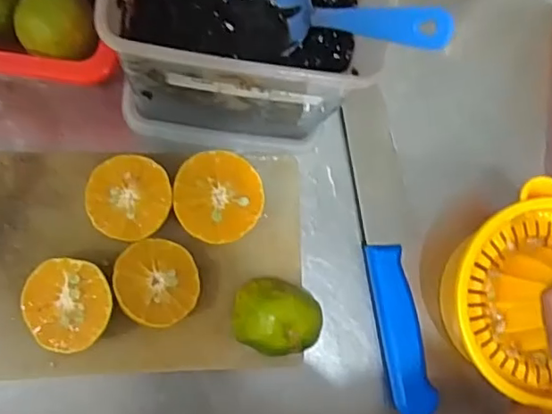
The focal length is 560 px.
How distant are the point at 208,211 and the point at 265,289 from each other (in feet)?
0.207

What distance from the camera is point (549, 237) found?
393 millimetres

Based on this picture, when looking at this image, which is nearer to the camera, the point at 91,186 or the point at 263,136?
the point at 91,186

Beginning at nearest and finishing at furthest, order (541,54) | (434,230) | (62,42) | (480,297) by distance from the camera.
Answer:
(62,42) < (480,297) < (434,230) < (541,54)

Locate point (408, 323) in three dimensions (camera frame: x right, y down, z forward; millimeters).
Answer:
(92, 81, 389)

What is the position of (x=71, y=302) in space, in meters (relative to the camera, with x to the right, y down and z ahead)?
(-0.124, 0.058, 0.335)

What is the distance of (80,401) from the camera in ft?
1.216

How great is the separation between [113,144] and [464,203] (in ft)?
0.880

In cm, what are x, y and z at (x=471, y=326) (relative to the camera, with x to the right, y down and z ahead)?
(12.9, 7.9, 37.0)

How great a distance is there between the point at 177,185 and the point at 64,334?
0.114 m

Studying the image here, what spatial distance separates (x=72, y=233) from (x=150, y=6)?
0.153 m

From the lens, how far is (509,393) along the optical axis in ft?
1.172

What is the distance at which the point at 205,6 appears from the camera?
1.117 ft

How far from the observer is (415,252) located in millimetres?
414

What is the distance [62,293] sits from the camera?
0.339m

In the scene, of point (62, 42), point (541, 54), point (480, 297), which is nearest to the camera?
point (62, 42)

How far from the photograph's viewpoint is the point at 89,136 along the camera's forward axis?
0.401 metres

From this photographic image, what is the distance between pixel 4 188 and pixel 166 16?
156 mm

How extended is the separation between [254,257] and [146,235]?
0.269 ft

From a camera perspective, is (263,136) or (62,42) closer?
(62,42)

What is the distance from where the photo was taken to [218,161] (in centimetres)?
36.2

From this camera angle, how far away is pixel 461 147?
430 mm
